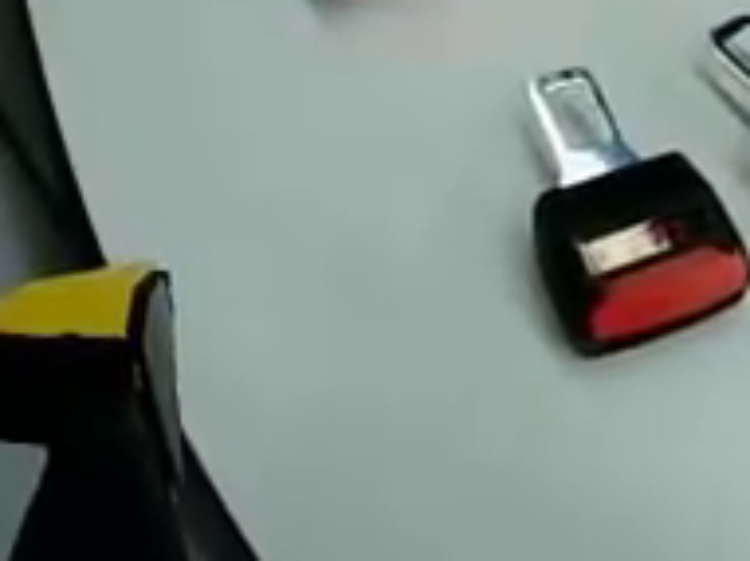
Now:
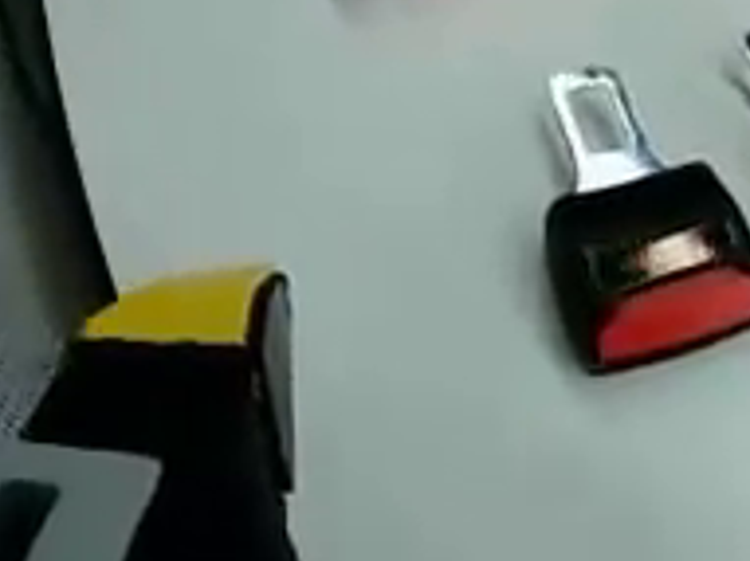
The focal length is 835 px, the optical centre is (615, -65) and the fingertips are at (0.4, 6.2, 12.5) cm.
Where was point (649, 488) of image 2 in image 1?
[639, 470]
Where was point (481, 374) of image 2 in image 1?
[475, 364]
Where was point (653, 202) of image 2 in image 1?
[633, 191]
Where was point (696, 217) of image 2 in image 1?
[677, 205]
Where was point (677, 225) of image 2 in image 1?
[657, 212]
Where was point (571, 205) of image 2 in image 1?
[556, 199]
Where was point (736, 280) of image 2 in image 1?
[716, 261]
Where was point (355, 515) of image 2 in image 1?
[358, 510]
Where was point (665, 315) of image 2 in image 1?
[650, 298]
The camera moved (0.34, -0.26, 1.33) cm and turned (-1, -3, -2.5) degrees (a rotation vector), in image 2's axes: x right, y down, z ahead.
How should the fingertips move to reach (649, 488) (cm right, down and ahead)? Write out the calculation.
In image 1: (639, 470)
Lens distortion: too large to triangulate
Depth ≈ 17.4 cm
Right of the camera ≈ 0.9 cm
Down from the camera ≈ 13.7 cm
From the fingertips = (right, down, depth) - fingertips = (0.9, 13.7, 17.4) - (0.4, 6.2, 12.5) = (0.5, 7.5, 4.9) cm
Would the fingertips close on that exact spot? no
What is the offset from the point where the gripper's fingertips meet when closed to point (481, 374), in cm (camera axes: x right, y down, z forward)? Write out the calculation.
In image 1: (475, 364)
Lens distortion: too large to triangulate
Depth ≈ 19.2 cm
Right of the camera ≈ -3.5 cm
Down from the camera ≈ 11.3 cm
From the fingertips = (right, down, depth) - fingertips = (-3.5, 11.3, 19.2) - (0.4, 6.2, 12.5) = (-3.9, 5.1, 6.7) cm
Would the fingertips close on that exact spot? no
